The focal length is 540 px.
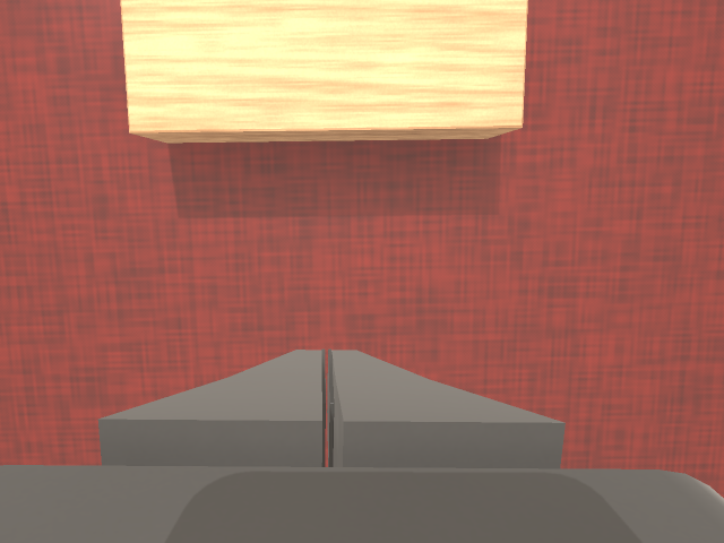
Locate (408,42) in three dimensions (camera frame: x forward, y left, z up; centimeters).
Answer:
(18.9, -1.6, 7.9)

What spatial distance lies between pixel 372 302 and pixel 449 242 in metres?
0.044

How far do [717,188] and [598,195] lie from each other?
0.052m

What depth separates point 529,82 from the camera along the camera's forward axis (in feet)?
0.785

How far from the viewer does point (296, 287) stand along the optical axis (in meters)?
0.247

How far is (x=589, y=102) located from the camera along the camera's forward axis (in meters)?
0.242

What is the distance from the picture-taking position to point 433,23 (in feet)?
0.620

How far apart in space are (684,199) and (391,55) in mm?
152

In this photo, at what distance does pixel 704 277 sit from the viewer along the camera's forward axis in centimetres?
25.7

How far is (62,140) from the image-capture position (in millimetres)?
231

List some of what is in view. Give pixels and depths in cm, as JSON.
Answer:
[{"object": "block", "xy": [324, 69], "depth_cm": 18.9}]

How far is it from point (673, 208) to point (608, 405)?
0.095m

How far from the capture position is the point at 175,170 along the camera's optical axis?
23.6cm

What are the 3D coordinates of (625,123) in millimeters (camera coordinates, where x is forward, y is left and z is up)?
(244, -114, 64)

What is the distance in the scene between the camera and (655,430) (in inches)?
10.52
